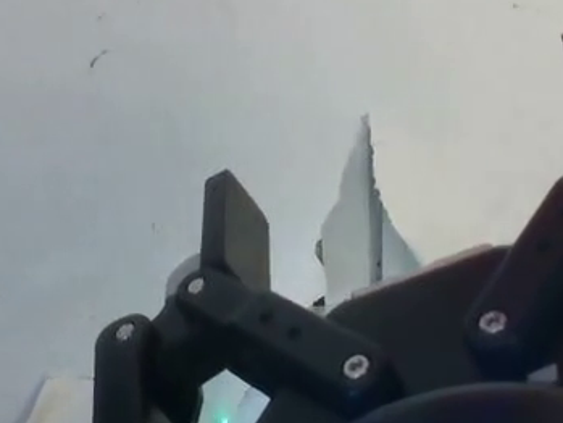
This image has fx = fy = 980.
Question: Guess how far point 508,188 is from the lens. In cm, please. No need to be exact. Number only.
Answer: 61

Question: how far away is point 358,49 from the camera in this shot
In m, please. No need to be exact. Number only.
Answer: 0.54

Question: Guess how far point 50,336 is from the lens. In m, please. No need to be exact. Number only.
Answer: 0.70

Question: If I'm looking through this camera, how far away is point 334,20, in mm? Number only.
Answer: 530

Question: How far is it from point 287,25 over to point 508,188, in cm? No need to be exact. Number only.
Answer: 18

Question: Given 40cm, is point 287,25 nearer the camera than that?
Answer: no

